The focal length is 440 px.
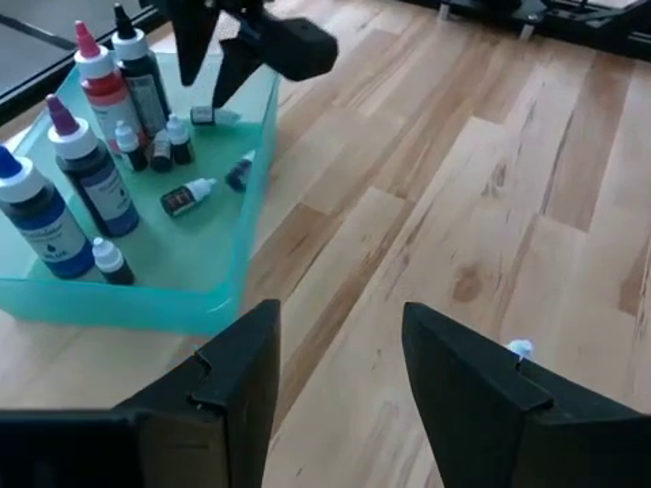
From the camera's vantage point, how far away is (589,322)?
324 millimetres

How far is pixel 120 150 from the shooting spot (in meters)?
0.386

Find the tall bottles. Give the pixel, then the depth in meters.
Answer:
(75, 161), 0.283 meters

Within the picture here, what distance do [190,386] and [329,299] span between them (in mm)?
263

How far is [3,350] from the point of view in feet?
0.943

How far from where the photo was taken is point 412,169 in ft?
1.350

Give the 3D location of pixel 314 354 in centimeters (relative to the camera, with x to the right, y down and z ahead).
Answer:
(-0.8, 7.5, 29.9)

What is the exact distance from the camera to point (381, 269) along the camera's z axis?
0.342 metres

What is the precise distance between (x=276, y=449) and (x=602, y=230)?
318mm

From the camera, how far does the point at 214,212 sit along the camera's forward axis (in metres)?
0.369

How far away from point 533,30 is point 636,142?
21.2 cm

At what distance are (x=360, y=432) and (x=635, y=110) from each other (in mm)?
459

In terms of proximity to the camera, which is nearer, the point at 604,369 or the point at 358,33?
the point at 604,369

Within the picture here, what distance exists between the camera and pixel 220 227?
0.360m

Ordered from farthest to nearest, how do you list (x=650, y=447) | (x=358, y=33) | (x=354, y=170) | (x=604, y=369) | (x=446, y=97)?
(x=358, y=33)
(x=446, y=97)
(x=354, y=170)
(x=604, y=369)
(x=650, y=447)

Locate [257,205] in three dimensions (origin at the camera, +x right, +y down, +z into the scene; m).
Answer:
(-0.056, -0.031, 0.363)

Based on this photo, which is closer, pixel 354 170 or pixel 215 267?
pixel 215 267

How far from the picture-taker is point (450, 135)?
1.456 feet
